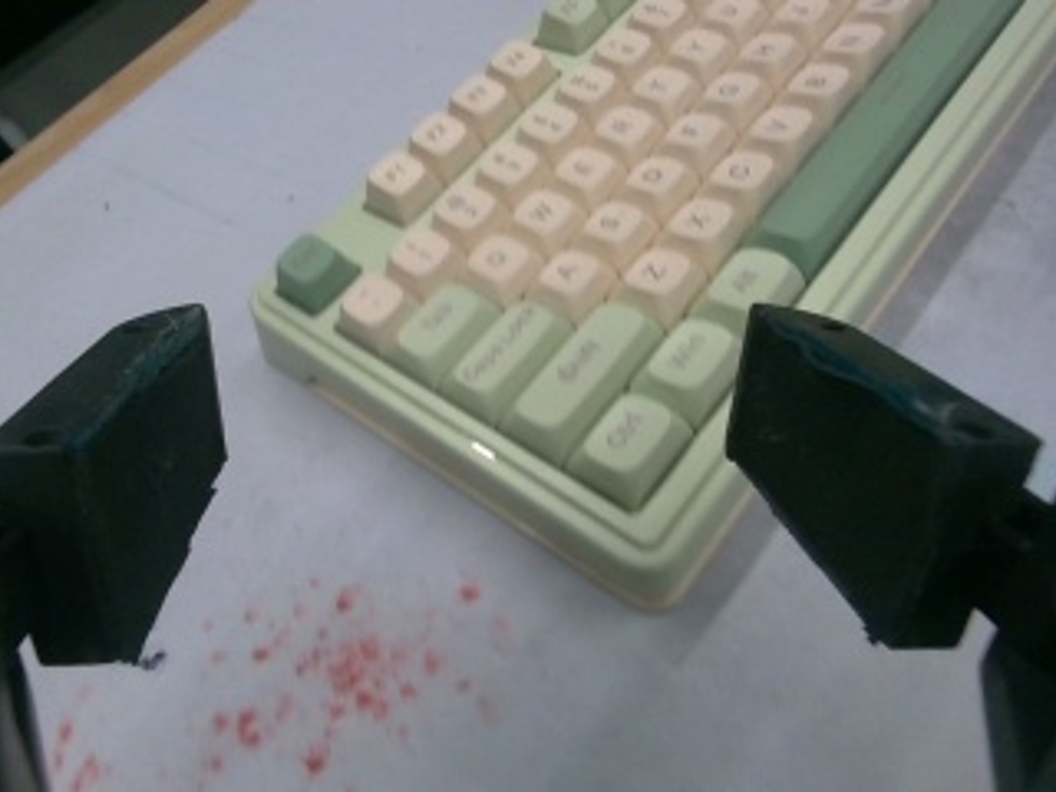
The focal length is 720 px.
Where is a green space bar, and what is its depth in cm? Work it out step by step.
Position in the image: (820, 206)
Opposite edges: (855, 100), (913, 144)
Span in pixels = √((913 − 855)² + (144 − 100)²) = 73 px
True span ≈ 1.8 cm
Distance from the camera = focal length × true span / span in pixels = 720 × 1.8 / 73 = 17.8 cm
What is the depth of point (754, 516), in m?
0.159
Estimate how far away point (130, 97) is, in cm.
42.6
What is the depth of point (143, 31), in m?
1.558
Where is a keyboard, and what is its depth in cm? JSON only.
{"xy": [697, 156], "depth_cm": 18.7}
